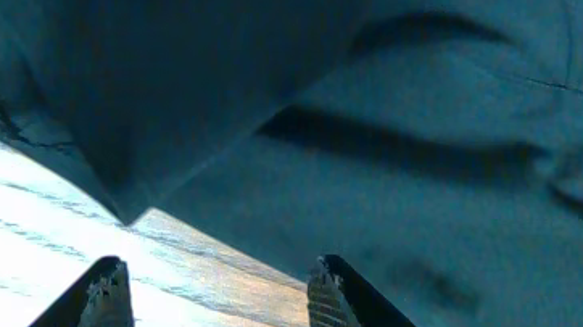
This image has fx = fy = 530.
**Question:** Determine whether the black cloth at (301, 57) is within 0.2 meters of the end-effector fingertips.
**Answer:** Yes.

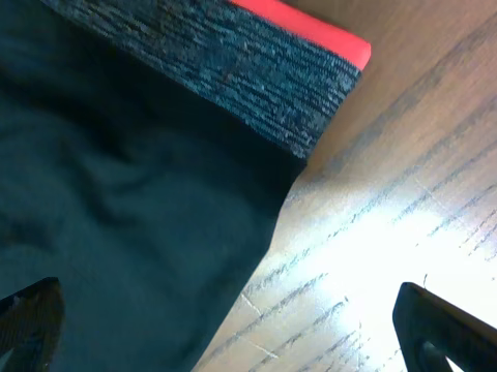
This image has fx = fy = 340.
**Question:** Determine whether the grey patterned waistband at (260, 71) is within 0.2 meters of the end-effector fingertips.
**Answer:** Yes.

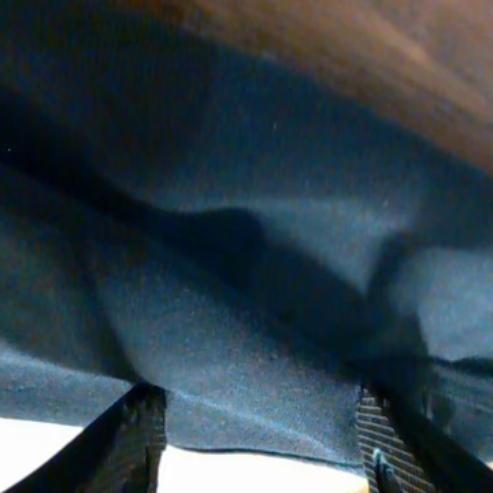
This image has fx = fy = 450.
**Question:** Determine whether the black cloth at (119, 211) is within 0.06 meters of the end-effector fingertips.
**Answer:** Yes.

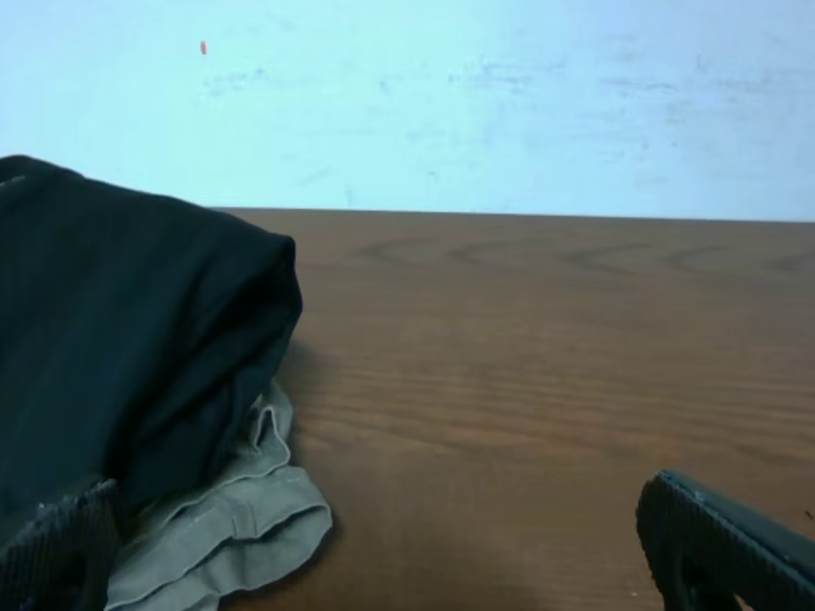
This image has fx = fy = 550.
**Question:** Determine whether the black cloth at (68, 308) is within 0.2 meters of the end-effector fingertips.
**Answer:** Yes.

